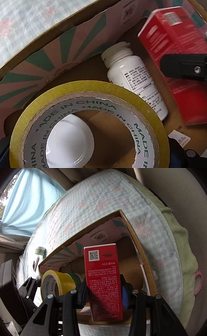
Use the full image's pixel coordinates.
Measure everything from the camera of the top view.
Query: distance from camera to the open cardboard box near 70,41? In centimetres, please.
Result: 13.4 centimetres
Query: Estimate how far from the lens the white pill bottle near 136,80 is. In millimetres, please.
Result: 157 millimetres
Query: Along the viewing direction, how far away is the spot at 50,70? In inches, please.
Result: 6.3 inches
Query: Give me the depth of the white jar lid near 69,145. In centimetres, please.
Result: 13.8 centimetres
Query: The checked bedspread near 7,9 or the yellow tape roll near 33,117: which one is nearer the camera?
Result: the yellow tape roll
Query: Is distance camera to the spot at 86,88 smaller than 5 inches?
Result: yes
